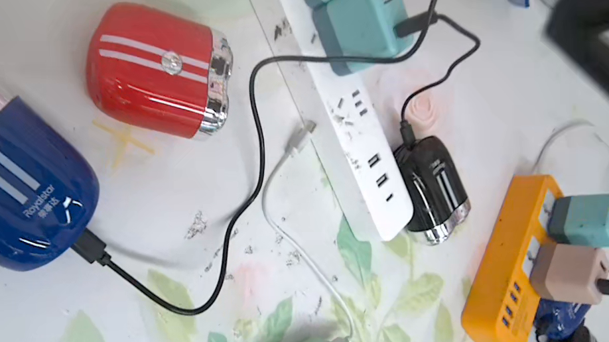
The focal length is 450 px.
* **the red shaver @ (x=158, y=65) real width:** 6.6 centimetres
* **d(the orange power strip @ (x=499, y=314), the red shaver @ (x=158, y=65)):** 31.9 centimetres
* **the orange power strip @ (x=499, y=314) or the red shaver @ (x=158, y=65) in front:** The red shaver
